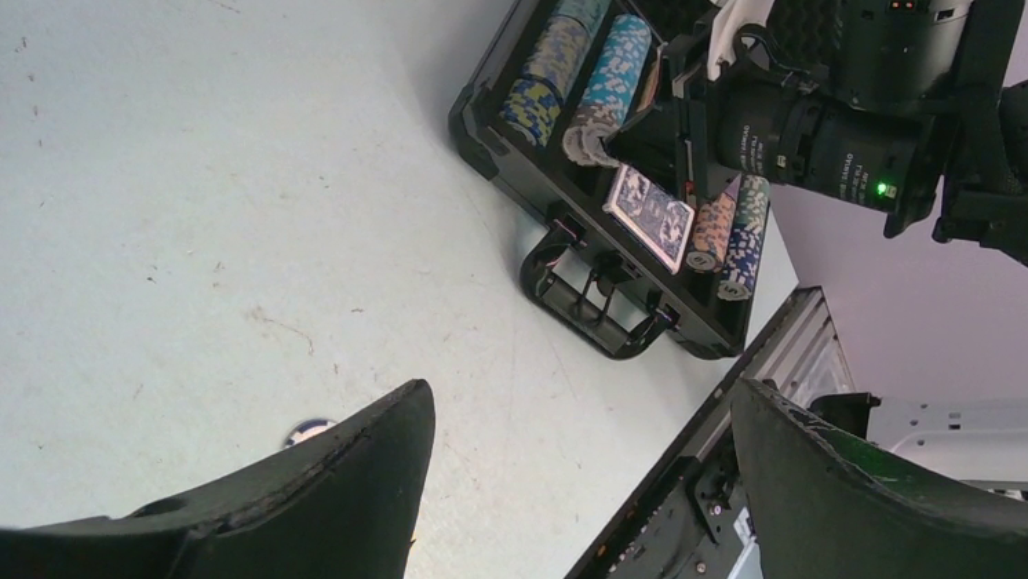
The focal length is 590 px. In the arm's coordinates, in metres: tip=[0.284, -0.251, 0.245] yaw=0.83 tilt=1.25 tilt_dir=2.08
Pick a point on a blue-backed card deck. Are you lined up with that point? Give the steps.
Blue-backed card deck: pixel (646, 210)
Spot straight below the gripper: (275, 429)
Offset right in the picture ≈ 0.239 m
Offset up in the picture ≈ 0.180 m
Picture right, in the arm's axes = (cos(yaw), sin(yaw)) = (cos(0.83), sin(0.83)) = (0.675, 0.738)
Picture up, in the arm's axes = (-sin(yaw), cos(yaw)) = (-0.738, 0.675)
Move = offset right · picture right + offset up · picture up = 0.239 · (0.675, 0.738) + 0.180 · (-0.738, 0.675) = (0.028, 0.298) m
New position = tip + move = (0.284, -0.251) + (0.028, 0.298) = (0.312, 0.047) m
Length of the move = √(0.028² + 0.298²) = 0.299 m
Lined up (within 0.02 m)? 0.299 ≥ 0.02, so no
